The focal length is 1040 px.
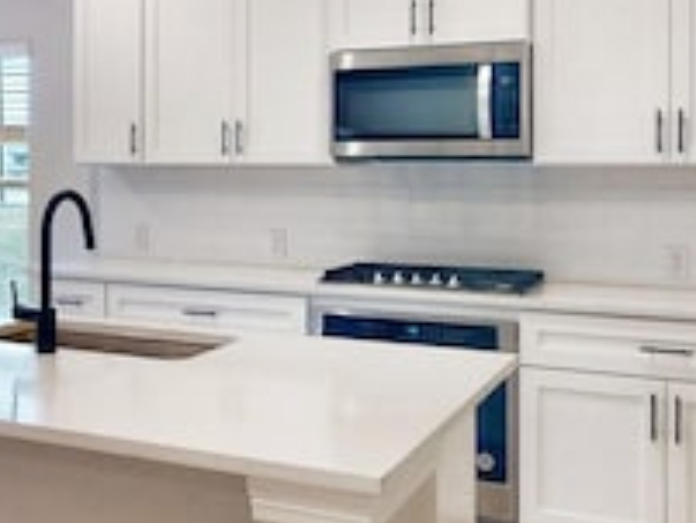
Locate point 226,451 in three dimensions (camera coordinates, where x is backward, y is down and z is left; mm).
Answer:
(-1720, 307, 206)

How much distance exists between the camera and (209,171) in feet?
15.9

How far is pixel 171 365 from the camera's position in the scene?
235cm

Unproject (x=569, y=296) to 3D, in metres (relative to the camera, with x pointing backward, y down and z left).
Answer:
(-3.88, 0.11, -0.73)

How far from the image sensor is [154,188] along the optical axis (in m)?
4.96

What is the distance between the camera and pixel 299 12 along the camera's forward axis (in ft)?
13.9

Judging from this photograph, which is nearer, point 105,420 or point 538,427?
point 105,420

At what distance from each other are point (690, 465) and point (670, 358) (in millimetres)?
344

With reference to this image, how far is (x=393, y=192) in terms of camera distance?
14.9ft

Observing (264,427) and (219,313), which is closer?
(264,427)

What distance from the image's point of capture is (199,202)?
16.0 ft

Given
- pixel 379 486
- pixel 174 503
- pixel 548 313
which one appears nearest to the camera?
pixel 379 486

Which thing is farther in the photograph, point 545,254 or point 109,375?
point 545,254

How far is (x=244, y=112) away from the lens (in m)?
4.38

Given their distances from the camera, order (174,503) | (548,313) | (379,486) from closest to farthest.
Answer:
1. (379,486)
2. (174,503)
3. (548,313)

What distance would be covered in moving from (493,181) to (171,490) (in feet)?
8.49

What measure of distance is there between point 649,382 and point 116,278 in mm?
2057

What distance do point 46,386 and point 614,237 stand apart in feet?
8.96

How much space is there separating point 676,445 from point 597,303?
0.50 m

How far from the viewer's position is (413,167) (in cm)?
449

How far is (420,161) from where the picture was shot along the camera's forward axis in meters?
4.14

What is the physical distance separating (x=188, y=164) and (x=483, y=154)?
1356mm

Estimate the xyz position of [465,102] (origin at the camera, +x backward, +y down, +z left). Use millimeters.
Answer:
(-3976, -600, -411)
